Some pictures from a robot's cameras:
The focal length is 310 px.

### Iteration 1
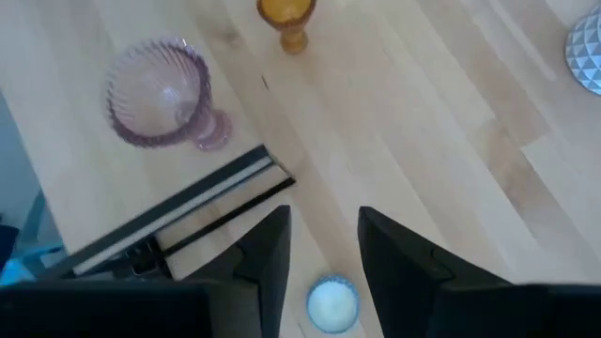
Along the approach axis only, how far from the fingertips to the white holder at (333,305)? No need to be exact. approx. 17 cm

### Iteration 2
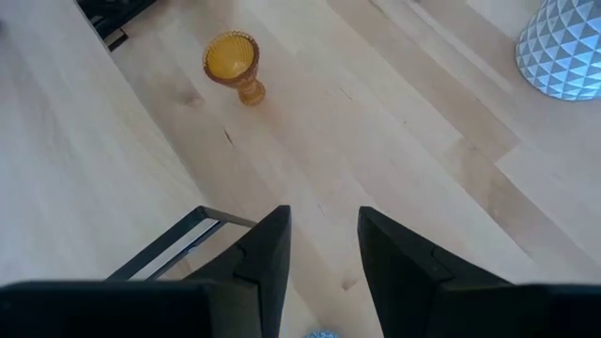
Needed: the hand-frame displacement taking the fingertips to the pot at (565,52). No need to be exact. right by 27 cm, up by 6 cm, forward by 25 cm

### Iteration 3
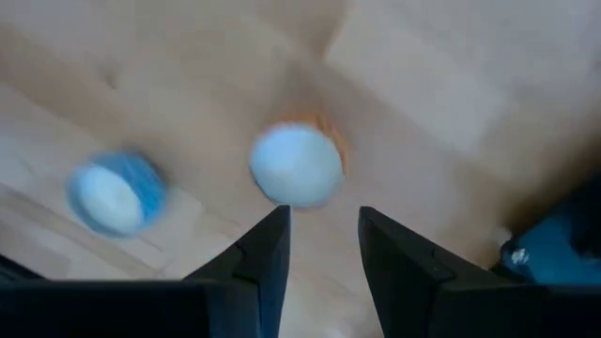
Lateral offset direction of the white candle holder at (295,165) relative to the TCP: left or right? left
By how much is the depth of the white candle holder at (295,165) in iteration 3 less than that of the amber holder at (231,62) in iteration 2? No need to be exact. 18 cm

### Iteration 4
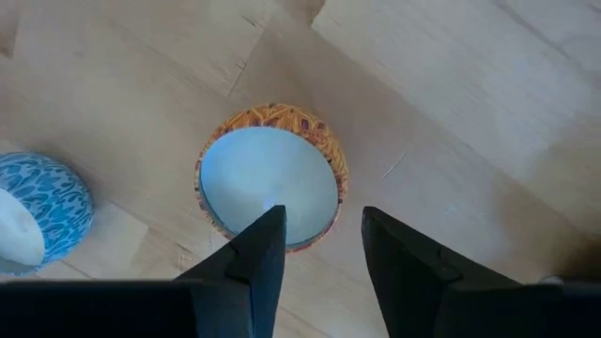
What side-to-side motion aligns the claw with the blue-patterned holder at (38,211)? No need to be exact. left by 13 cm

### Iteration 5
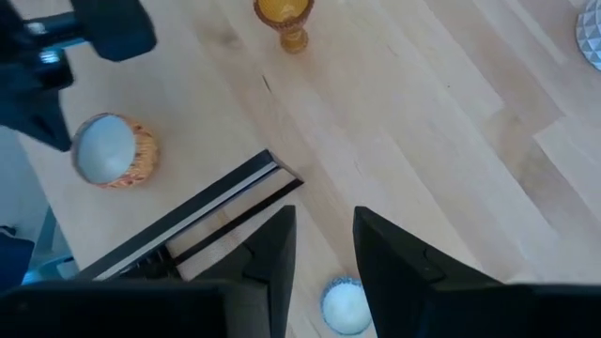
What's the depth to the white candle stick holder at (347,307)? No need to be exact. approx. 34 cm
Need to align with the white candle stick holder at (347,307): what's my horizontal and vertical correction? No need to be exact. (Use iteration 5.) right by 4 cm, down by 21 cm
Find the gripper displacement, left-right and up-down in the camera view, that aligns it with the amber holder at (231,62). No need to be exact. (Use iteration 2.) left by 9 cm, up by 5 cm
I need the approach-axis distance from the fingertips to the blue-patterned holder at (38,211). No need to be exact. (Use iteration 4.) approx. 3 cm
